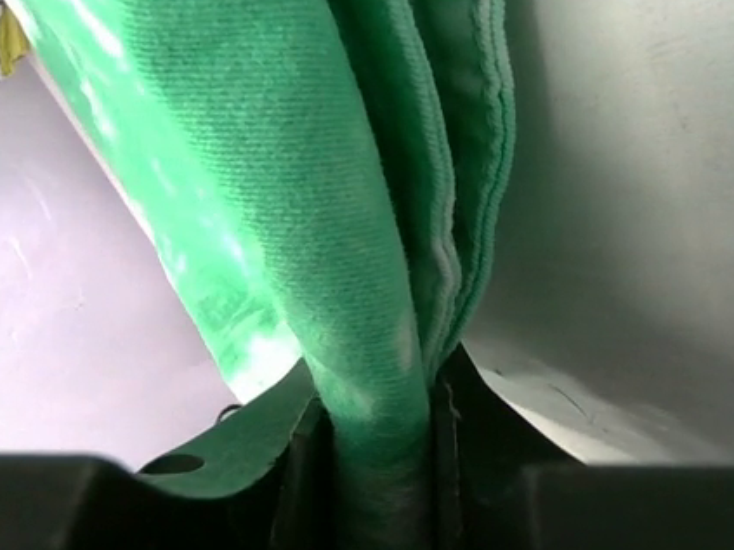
Which one is more in the foreground, the spot at pixel (92, 54) or the spot at pixel (627, 389)?
A: the spot at pixel (627, 389)
B: the spot at pixel (92, 54)
Answer:
A
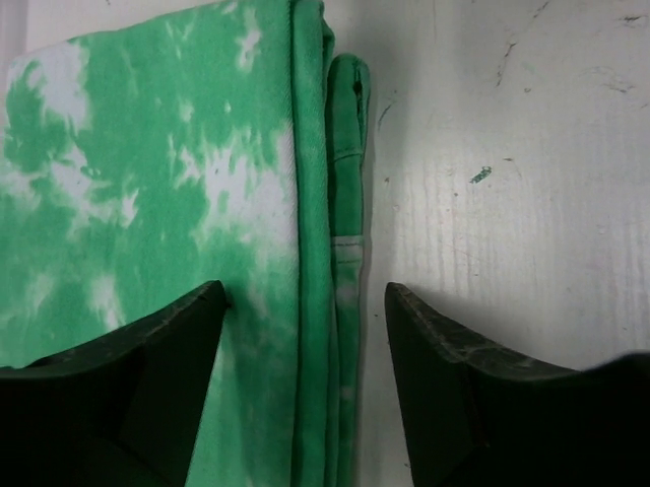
Which one is more in the foreground, the spot at pixel (447, 346) or the spot at pixel (201, 282)?
A: the spot at pixel (447, 346)
B: the spot at pixel (201, 282)
Answer:
A
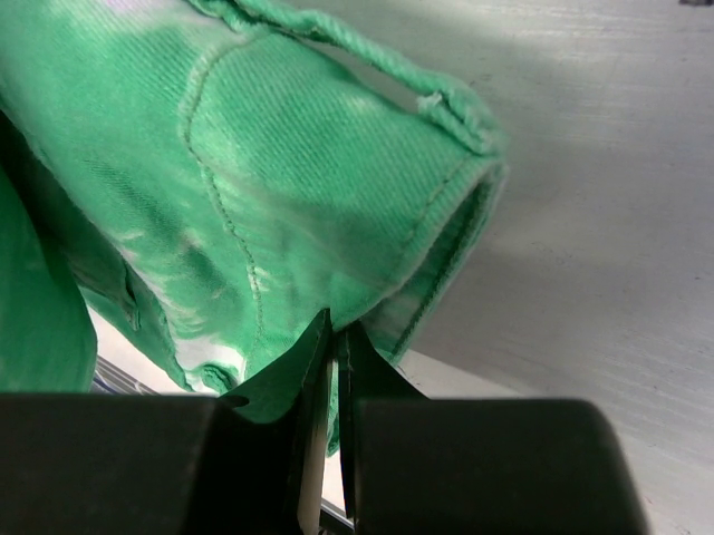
Which one is more in the foreground, the spot at pixel (28, 148) or the spot at pixel (359, 226)?
A: the spot at pixel (359, 226)
B: the spot at pixel (28, 148)
Answer:
A
